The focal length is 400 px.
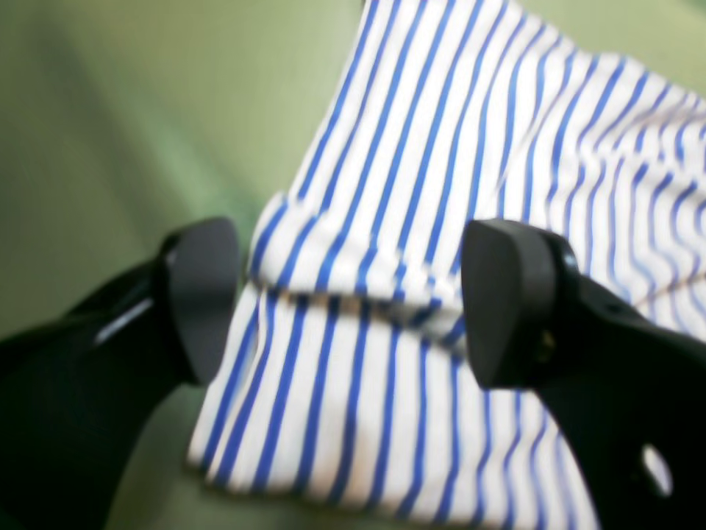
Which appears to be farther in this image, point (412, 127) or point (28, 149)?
point (412, 127)

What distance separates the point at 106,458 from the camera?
0.229 feet

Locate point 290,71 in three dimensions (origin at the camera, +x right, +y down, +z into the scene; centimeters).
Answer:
(-3.9, -12.2, 25.2)

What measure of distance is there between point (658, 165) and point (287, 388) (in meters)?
0.317

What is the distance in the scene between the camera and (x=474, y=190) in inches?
10.07

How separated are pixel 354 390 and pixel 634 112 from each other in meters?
0.310

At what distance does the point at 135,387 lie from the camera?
0.076 meters

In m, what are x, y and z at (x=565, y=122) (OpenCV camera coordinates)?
(0.156, -0.105, 0.293)

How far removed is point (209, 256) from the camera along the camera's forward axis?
0.314 ft

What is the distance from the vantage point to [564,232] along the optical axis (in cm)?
26.3

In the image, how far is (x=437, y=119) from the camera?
0.875 ft

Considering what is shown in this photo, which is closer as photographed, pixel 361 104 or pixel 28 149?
pixel 28 149

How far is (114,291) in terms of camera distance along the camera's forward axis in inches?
3.00

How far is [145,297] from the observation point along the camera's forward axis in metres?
0.077

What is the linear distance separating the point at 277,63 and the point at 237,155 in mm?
72

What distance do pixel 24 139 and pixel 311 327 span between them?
0.176 metres

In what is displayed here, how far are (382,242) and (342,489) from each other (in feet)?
0.420

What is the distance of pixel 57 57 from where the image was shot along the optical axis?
22.1 cm

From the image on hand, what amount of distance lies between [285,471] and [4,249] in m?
0.168

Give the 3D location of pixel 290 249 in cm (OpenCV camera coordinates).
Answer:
(-3.2, -0.8, 20.5)
